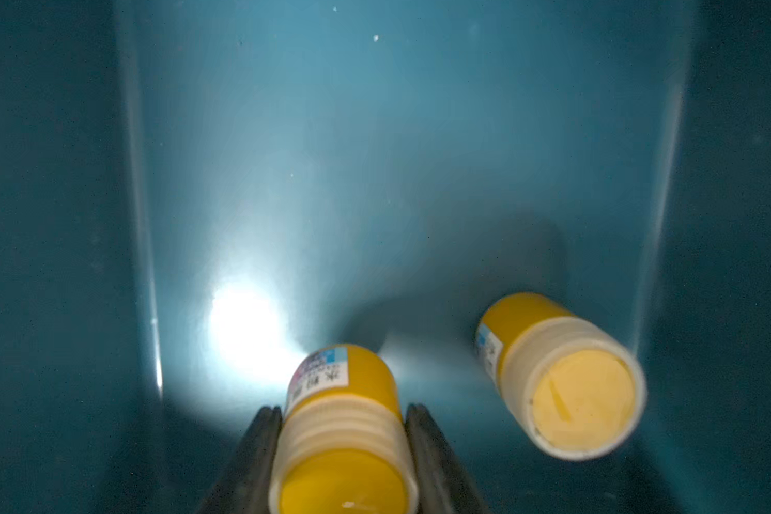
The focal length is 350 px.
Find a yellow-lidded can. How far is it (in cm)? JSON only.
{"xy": [343, 485], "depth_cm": 7.2}
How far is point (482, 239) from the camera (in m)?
0.118
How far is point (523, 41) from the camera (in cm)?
10.9
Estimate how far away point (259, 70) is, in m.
0.110
